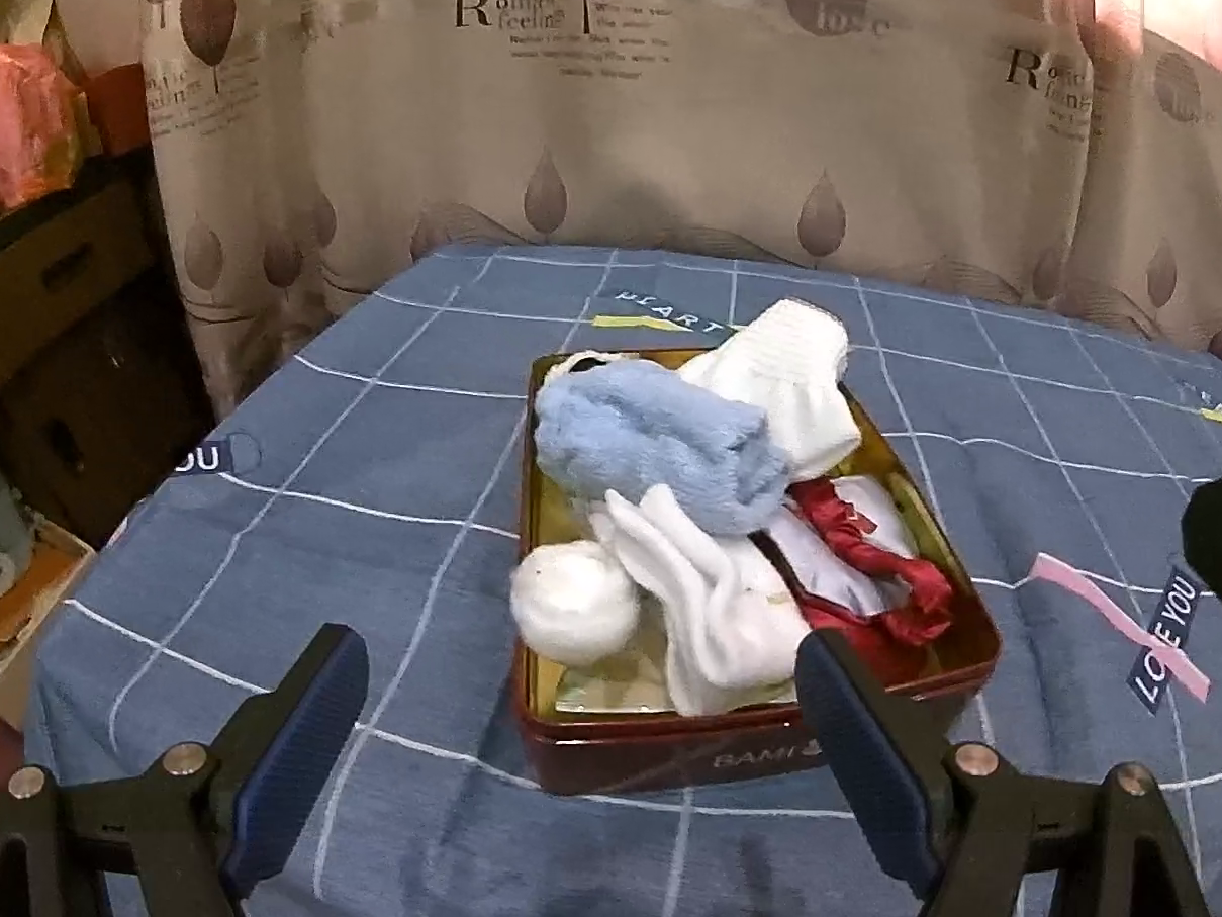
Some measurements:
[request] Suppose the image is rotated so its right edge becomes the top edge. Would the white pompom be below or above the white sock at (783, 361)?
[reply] Below.
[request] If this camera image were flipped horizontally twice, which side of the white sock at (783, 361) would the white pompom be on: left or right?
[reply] Left.
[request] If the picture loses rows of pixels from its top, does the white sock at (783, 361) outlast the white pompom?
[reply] No.
